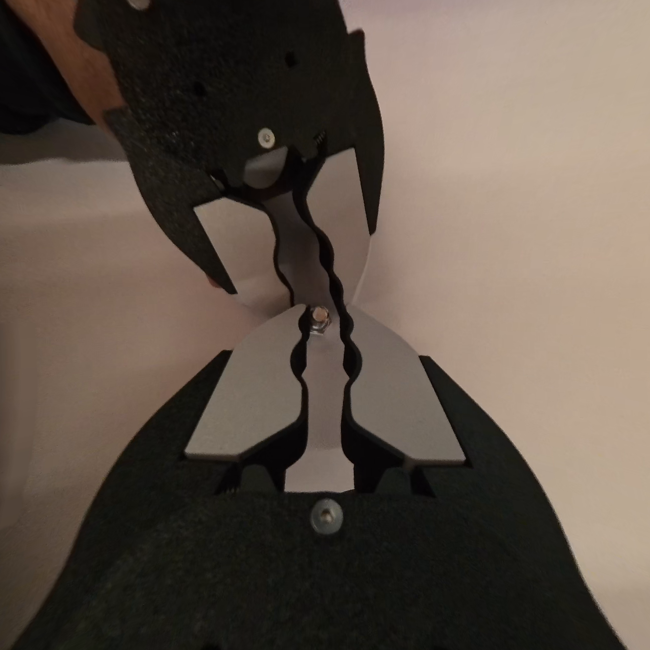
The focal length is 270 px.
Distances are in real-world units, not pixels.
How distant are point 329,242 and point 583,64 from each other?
25.9 cm

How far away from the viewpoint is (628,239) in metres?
0.194

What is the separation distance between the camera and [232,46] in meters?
0.080

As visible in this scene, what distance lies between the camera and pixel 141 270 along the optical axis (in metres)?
0.172

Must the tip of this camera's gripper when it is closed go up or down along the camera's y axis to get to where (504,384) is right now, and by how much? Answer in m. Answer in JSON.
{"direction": "down", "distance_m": 0.050}

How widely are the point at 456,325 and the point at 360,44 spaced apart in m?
0.151

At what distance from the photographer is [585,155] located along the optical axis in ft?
0.653

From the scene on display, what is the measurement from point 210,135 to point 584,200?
249 mm

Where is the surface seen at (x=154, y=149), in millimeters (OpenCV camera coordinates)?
(-55, -57, 88)

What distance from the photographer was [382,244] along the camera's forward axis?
18.4 cm

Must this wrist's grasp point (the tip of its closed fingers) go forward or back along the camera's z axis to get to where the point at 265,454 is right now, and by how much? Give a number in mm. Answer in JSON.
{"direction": "back", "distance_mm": 76}

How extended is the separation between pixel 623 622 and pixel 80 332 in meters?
0.377

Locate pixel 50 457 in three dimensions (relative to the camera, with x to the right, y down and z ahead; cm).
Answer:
(-15.8, 7.6, 15.8)

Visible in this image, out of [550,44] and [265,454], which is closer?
[265,454]

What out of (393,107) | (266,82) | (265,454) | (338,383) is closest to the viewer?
(265,454)

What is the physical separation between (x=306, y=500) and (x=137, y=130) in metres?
0.113

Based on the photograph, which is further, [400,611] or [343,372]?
[343,372]

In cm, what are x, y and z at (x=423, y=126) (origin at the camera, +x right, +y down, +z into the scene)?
(7.0, -14.1, 19.4)

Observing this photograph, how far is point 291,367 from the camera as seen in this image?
86 millimetres

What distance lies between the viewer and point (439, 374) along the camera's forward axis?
85mm

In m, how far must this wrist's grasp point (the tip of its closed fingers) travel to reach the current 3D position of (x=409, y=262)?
0.077

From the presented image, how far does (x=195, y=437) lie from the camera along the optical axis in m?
0.065

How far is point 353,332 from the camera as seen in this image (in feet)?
0.337

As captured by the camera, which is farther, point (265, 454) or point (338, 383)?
point (338, 383)

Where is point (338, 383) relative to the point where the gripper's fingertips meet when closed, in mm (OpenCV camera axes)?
(9, 47, 30)

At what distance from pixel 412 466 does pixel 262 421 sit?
0.037 metres

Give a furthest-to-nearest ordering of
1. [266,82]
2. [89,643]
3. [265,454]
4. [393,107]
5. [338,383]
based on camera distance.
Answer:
[393,107]
[338,383]
[266,82]
[265,454]
[89,643]
